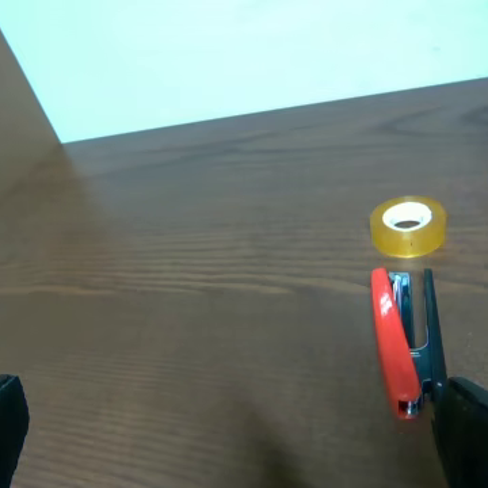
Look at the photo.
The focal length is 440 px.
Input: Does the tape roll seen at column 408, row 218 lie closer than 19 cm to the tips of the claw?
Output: no
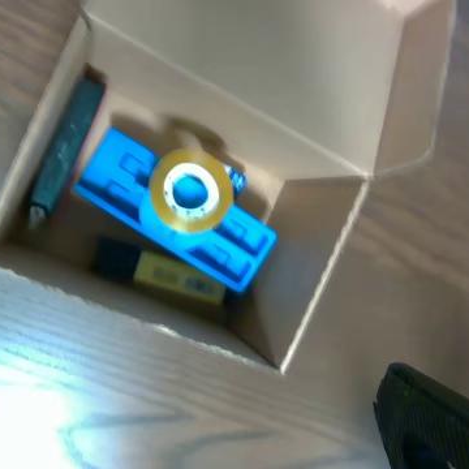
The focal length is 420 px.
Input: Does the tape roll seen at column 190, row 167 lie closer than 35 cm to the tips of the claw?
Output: yes
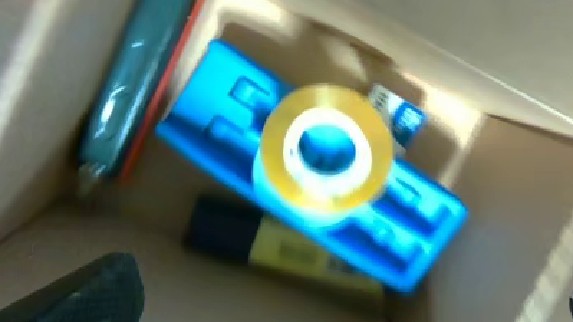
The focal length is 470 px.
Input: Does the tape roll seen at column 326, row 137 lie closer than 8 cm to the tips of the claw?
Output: no
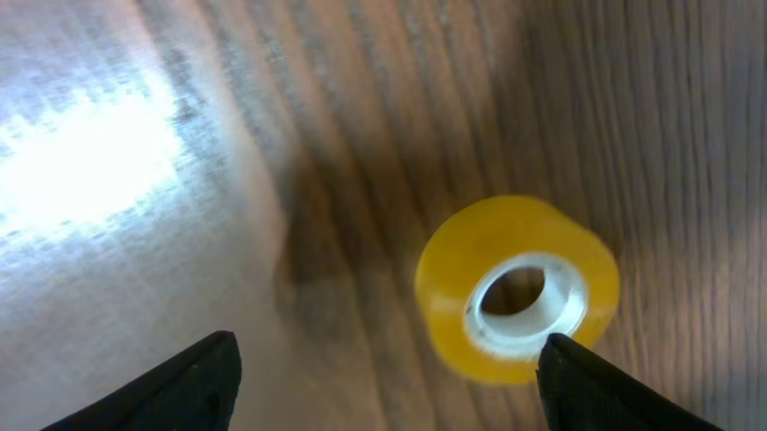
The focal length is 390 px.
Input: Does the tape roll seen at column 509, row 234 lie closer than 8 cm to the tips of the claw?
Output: yes
